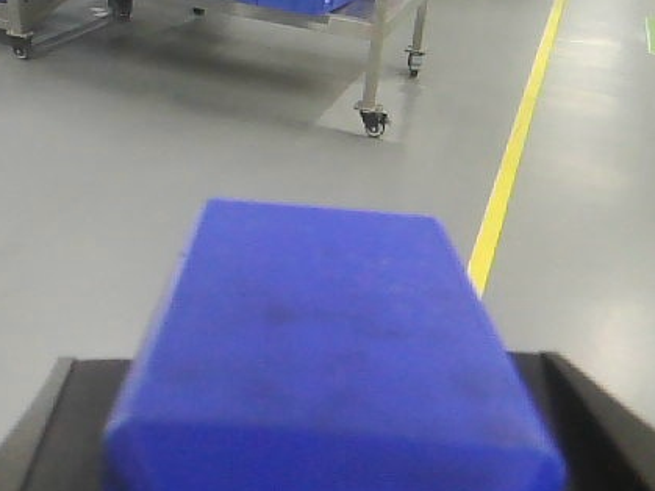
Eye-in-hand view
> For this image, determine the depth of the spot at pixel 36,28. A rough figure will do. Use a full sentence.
From the lens, the spot at pixel 36,28 is about 3.1 m away.
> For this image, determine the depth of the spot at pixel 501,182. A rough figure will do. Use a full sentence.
From the lens, the spot at pixel 501,182 is about 2.4 m away.
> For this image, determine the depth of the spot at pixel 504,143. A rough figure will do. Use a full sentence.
From the lens, the spot at pixel 504,143 is about 2.7 m away.
